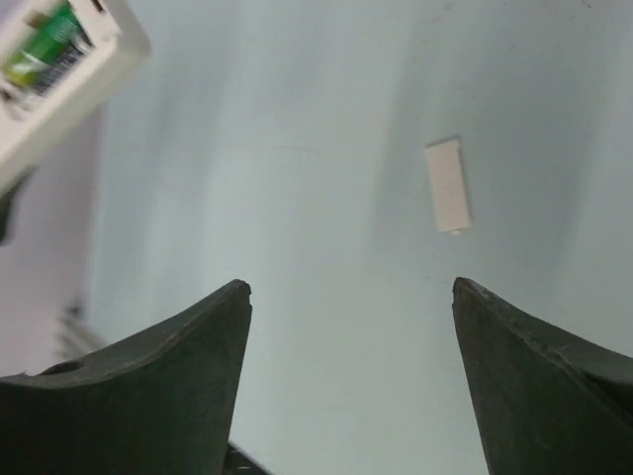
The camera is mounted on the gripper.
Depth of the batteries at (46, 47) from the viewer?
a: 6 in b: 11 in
a
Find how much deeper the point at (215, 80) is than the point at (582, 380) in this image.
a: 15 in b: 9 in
a
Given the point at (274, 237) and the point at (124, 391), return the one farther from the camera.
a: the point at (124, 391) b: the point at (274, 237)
b
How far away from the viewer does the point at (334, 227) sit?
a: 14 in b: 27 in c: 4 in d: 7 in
a
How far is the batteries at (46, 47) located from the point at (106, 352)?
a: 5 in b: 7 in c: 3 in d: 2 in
a
